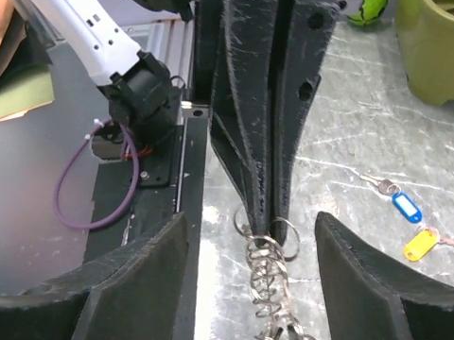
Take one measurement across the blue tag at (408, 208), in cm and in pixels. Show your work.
Real size ~ 4.8 cm
Edge pixels: (395, 193), (419, 221)
Apparent size = sqrt((419 - 395)**2 + (221 - 193)**2) = 37 px
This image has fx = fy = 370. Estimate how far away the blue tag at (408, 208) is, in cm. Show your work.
Distance = focal length * real size / apparent size = 370 * 4.8 / 37 = 48.0 cm
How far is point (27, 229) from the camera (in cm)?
52.8
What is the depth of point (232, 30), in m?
0.160
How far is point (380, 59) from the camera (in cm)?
66.4
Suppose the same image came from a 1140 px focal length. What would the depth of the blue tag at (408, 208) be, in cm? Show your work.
Distance = focal length * real size / apparent size = 1140 * 4.8 / 37 = 147.9 cm
